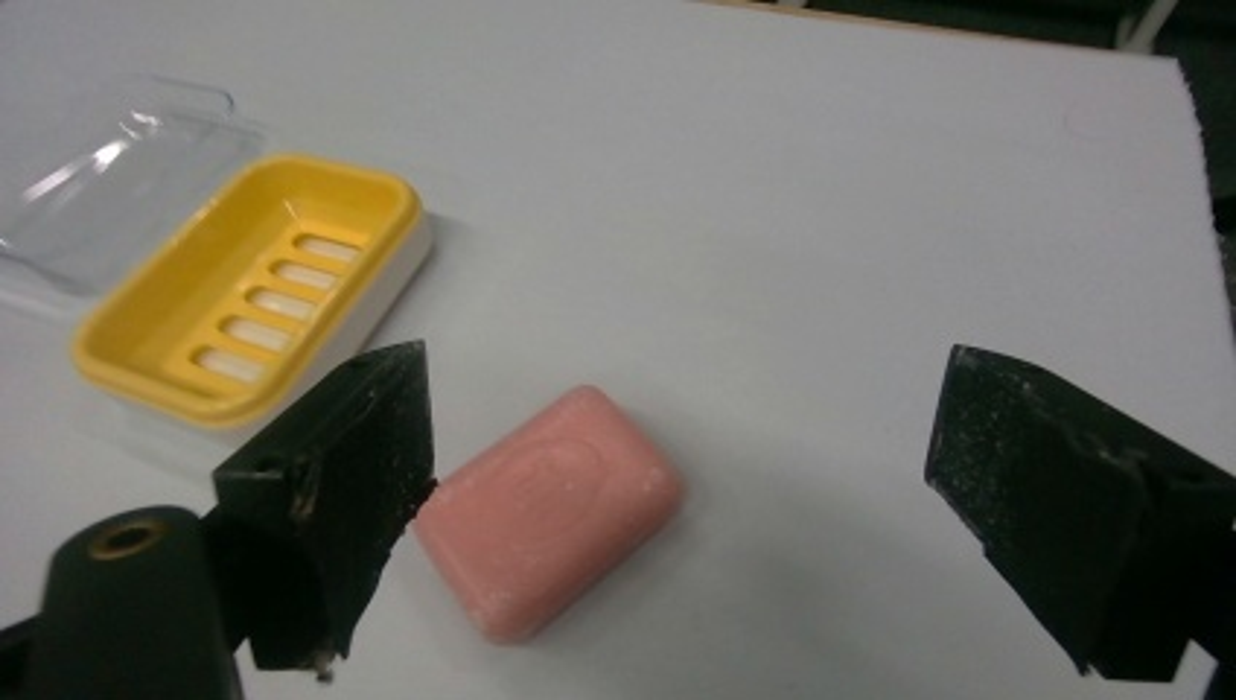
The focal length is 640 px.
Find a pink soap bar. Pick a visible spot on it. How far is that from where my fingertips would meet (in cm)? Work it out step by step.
Where the fingertips would meet: pixel (667, 386), depth ≈ 11.2 cm
Pink soap bar: pixel (552, 506), depth ≈ 19.5 cm
Ahead = object depth - fingertip depth = 19.5 - 11.2 = 8.3 cm
Right of the fingertips ≈ -2.9 cm
Down from the fingertips ≈ 4.2 cm
Distance = sqrt(ahead^2 + right^2 + down^2) = sqrt(8.3^2 + (-2.9)^2 + 4.2^2) = 9.7 cm
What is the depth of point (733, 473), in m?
0.23
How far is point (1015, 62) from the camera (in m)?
0.36
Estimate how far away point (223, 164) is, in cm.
35.0
